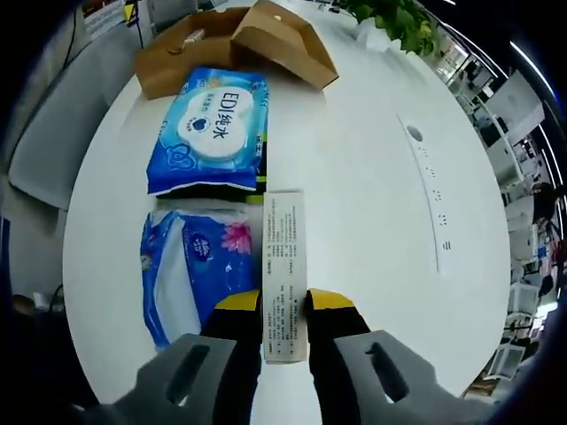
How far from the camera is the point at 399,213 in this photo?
209mm

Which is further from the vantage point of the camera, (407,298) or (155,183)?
(407,298)

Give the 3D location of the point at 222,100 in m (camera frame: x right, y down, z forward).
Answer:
(-0.069, -0.122, 0.176)

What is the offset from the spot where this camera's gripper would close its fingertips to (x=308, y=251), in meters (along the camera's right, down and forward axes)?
(0.012, -0.014, 0.052)

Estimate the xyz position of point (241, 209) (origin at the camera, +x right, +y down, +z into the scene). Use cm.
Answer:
(-4.3, 0.0, 18.2)

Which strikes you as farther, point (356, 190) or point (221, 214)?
point (356, 190)

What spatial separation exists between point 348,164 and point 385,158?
0.069 metres

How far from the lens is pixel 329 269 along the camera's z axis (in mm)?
176

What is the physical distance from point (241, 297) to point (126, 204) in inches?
7.27

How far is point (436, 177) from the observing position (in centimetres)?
24.6

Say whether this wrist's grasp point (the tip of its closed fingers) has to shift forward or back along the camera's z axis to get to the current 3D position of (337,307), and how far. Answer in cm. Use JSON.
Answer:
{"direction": "back", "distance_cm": 4.6}

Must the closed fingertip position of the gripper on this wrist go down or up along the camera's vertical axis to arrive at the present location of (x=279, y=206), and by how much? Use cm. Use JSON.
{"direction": "up", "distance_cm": 5.7}

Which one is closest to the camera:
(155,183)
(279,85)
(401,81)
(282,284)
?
(282,284)

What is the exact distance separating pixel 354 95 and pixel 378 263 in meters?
0.281

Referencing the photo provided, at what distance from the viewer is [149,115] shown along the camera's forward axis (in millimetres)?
204

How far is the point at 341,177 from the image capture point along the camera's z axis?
21.1 centimetres

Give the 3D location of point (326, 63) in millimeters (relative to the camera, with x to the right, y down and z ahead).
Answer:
(71, -246, 238)

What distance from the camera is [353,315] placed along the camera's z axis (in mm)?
73

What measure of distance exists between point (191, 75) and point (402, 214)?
330 mm

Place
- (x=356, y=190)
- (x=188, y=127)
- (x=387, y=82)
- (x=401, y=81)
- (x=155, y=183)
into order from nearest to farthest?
1. (x=155, y=183)
2. (x=188, y=127)
3. (x=356, y=190)
4. (x=387, y=82)
5. (x=401, y=81)

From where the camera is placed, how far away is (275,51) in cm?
17.3

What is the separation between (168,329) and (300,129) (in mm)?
249

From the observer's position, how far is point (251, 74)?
0.642ft

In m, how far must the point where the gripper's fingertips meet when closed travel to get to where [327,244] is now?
0.068

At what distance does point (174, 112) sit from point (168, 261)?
0.535 ft

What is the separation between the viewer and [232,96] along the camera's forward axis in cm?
18.1

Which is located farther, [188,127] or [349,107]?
[349,107]
